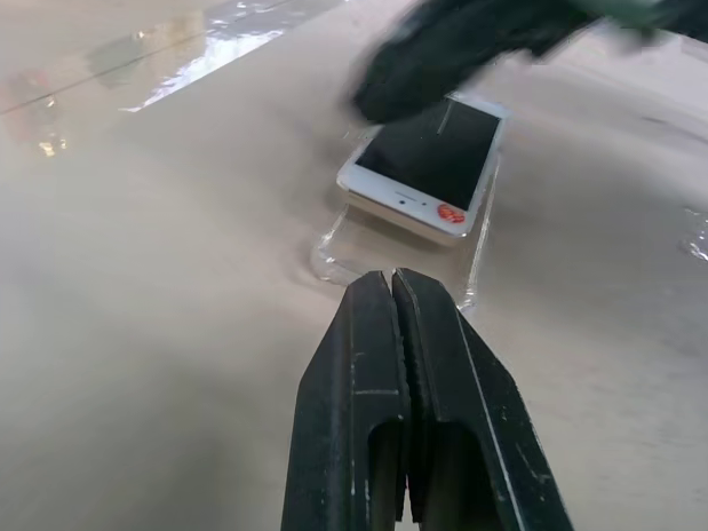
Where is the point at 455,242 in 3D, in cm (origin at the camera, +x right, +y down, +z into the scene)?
(4.0, -0.9, 18.0)

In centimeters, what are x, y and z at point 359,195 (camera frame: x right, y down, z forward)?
(0.2, -2.8, 18.0)

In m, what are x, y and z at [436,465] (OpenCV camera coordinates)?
(0.011, 0.027, 0.061)

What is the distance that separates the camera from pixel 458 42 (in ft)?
0.51

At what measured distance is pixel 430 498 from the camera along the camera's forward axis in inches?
2.50

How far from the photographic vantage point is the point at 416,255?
185mm

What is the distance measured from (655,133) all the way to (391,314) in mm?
334

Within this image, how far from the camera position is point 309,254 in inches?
6.73

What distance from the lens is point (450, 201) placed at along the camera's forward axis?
18.7cm

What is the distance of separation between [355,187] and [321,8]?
24.5 cm

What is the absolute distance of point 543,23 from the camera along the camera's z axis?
155 millimetres

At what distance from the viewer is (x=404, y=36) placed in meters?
0.17

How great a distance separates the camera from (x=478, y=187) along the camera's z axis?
19.8 cm

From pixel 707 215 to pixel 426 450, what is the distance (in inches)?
10.84

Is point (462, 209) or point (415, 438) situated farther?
point (462, 209)

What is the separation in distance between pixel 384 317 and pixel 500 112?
206mm

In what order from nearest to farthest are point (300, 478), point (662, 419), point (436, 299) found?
1. point (300, 478)
2. point (436, 299)
3. point (662, 419)

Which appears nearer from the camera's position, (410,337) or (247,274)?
(410,337)

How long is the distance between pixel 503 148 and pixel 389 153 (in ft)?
0.31

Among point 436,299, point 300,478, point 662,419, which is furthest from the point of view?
point 662,419

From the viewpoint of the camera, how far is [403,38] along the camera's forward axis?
0.17 meters

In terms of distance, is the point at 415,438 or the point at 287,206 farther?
the point at 287,206

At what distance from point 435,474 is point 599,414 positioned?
0.384ft
